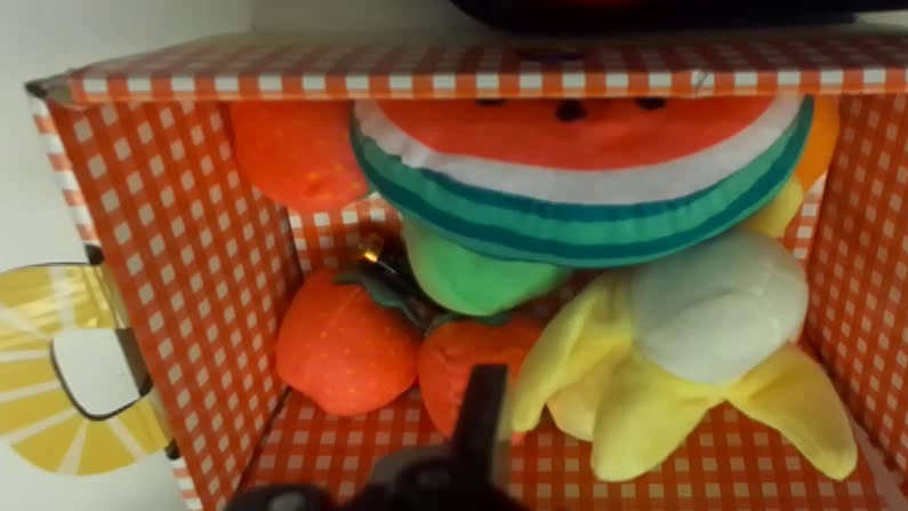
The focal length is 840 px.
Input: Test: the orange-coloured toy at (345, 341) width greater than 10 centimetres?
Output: No.
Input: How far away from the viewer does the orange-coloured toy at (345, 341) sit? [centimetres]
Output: 31.0
